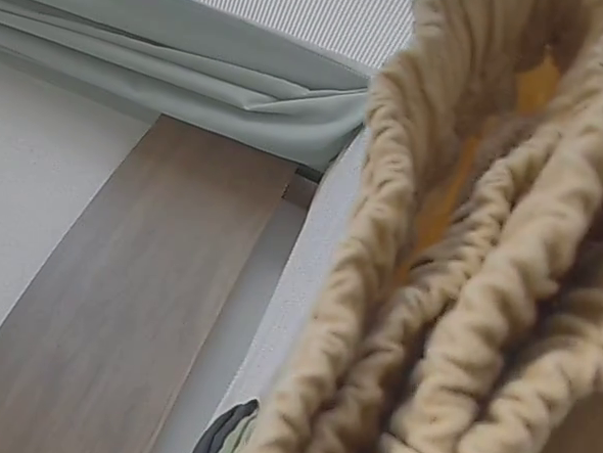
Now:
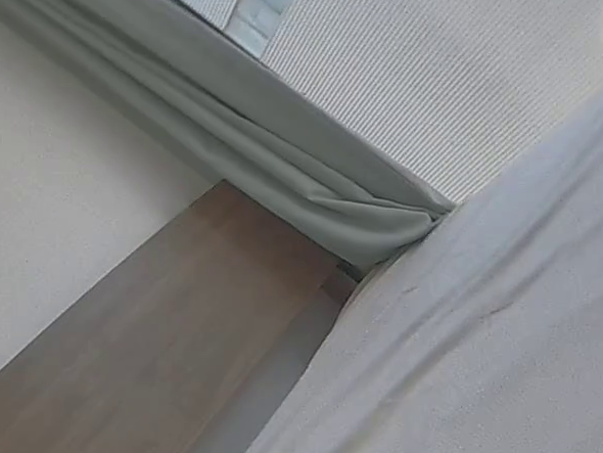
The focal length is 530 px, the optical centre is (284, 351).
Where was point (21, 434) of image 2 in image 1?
[15, 409]
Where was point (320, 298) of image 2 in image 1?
[284, 206]
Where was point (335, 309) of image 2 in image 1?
[301, 212]
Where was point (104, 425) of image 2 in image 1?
[95, 381]
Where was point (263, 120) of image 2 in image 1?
[182, 43]
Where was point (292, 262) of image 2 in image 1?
[250, 179]
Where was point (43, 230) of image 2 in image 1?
out of view
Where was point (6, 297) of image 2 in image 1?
out of view
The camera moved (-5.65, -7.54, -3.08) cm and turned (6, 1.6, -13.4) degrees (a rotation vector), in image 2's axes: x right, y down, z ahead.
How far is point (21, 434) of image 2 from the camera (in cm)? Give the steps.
Match in image 1: (15, 409)
Lens distortion: too large to triangulate
Depth ≈ 94.7 cm
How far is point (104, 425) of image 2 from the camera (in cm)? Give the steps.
Match in image 1: (95, 381)
Lens distortion: too large to triangulate
Depth ≈ 101.7 cm
